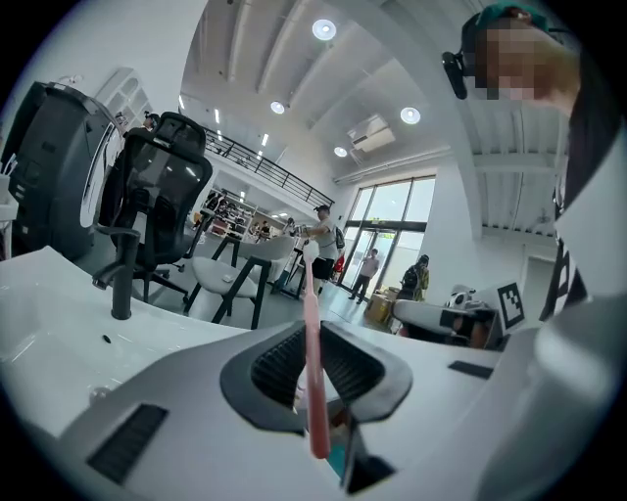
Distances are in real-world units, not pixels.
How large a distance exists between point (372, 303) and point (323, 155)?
6242mm

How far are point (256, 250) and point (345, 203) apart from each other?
5.805 m

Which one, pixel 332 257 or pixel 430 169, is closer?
pixel 332 257

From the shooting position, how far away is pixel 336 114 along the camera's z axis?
4.122 m

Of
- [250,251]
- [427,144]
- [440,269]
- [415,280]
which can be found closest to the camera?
[250,251]

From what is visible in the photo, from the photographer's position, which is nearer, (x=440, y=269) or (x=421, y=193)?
(x=440, y=269)

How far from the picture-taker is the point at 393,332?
88.50 inches

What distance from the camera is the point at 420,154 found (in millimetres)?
3159

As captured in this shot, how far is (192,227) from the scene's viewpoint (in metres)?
3.637

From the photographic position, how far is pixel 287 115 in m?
4.669

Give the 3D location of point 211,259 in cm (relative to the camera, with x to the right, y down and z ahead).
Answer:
(-65.8, 6.6, 85.4)

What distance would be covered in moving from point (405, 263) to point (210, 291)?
4.338 m

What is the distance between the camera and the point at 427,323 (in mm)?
134

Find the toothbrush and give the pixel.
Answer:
(312,362)

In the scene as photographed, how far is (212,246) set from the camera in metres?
3.110

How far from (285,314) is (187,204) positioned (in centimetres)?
140.8

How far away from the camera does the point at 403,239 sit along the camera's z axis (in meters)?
3.978

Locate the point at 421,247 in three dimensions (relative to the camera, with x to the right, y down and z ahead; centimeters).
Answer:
(261.1, -6.4, 304.0)
